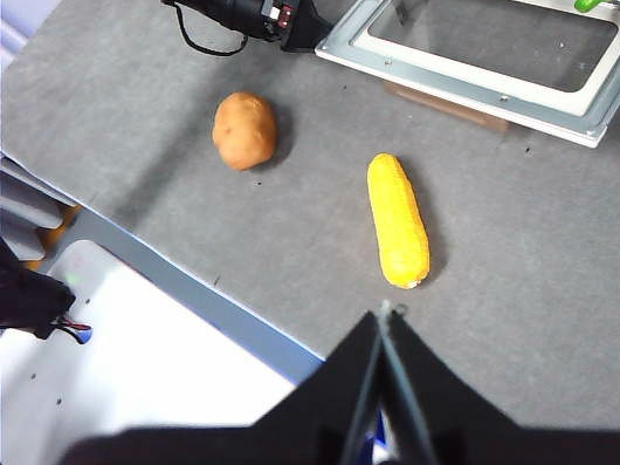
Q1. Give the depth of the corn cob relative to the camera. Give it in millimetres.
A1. 452 mm.

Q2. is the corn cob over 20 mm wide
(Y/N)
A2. Y.

